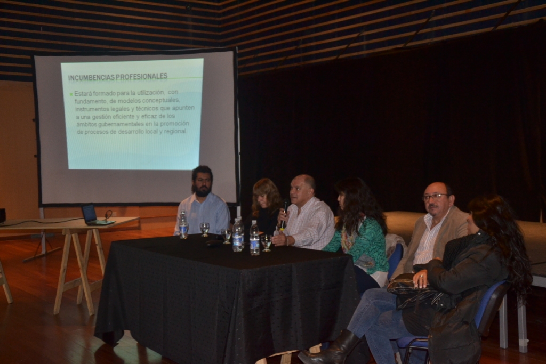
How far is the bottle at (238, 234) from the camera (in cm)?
493.6
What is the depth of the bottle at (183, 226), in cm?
566.2
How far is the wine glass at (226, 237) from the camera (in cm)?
533.7
